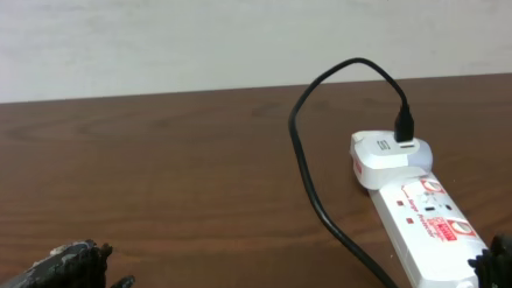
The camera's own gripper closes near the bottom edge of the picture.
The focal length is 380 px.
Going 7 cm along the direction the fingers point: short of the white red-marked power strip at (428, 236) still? Yes
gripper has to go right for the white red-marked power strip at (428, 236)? Yes
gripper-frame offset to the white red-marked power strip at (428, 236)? Right: 11.0 cm, down: 12.1 cm, forward: 16.5 cm
